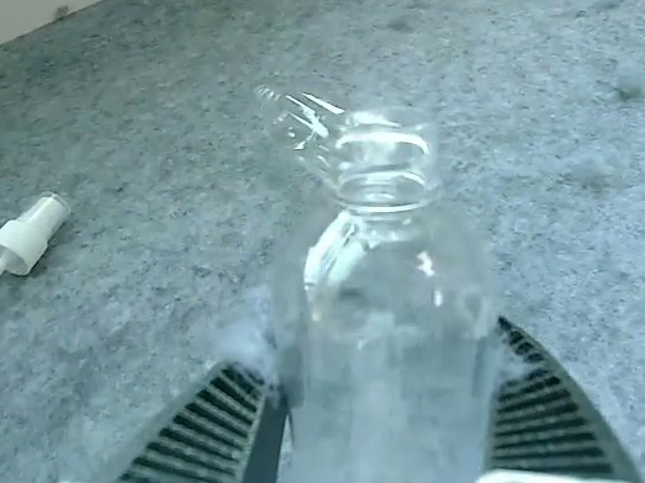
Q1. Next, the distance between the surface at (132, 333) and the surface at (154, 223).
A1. ~7 cm

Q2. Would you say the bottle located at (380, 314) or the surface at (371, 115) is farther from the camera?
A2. The surface at (371, 115), I'd say.

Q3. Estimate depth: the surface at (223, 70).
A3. It's about 38 cm away.

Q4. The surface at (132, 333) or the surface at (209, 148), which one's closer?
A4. The surface at (132, 333) is closest.

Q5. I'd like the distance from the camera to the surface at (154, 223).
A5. Estimated at 29 cm.

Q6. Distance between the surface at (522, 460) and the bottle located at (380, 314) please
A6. Estimated: 3 cm.

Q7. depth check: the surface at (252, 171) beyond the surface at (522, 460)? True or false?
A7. true

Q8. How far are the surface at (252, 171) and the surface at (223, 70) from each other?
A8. Somewhere around 11 cm.

